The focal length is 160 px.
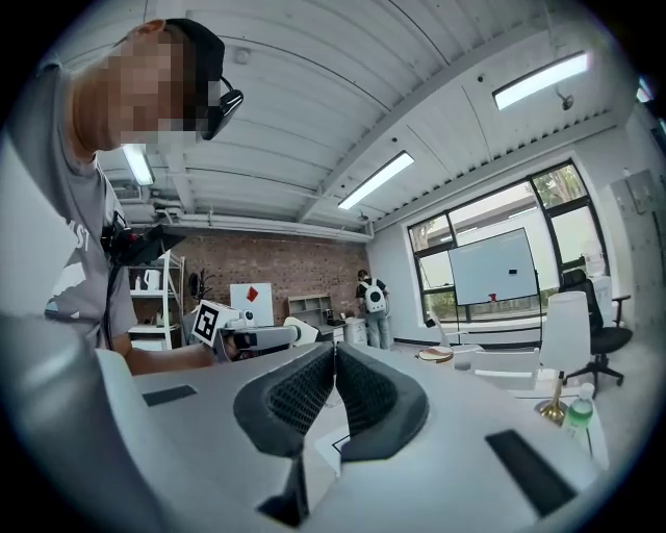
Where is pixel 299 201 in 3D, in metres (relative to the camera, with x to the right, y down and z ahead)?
(-0.631, -1.134, 2.626)

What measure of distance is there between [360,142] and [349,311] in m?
3.114

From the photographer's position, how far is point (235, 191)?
2043 millimetres

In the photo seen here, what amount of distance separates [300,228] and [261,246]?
2.528ft

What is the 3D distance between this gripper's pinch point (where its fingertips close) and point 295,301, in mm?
2795

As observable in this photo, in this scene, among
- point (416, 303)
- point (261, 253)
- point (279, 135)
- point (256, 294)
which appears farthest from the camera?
point (416, 303)

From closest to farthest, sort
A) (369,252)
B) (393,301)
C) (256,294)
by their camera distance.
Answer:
(256,294), (393,301), (369,252)

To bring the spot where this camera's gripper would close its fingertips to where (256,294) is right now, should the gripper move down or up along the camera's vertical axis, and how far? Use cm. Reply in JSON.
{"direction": "down", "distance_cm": 32.0}

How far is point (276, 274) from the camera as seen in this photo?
2.732 metres

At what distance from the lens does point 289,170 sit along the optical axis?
187.8cm

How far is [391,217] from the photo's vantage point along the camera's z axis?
3.411 metres

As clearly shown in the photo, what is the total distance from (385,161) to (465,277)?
207.1 centimetres

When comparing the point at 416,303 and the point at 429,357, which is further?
the point at 416,303

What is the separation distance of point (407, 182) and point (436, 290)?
2245 mm

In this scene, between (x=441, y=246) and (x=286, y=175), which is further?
(x=441, y=246)

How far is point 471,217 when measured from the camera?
237.9 centimetres

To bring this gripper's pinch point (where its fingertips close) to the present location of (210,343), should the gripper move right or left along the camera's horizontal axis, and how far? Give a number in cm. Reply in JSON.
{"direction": "left", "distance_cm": 19.8}

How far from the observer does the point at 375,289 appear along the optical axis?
8.494ft

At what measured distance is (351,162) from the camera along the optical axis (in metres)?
1.653

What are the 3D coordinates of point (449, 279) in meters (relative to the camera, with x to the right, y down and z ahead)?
(2.326, 0.284, 2.792)

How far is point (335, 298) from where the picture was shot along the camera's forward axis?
131.00 inches

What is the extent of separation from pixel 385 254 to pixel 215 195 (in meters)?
3.664

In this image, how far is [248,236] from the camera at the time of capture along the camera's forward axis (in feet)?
8.432

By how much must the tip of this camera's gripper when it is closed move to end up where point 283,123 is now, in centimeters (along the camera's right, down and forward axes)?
(-50.5, -147.2, 110.2)

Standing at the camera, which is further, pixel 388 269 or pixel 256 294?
pixel 388 269

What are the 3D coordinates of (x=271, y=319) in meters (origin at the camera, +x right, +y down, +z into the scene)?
(-0.850, 0.713, 1.950)

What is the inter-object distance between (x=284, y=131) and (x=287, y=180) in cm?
79.8
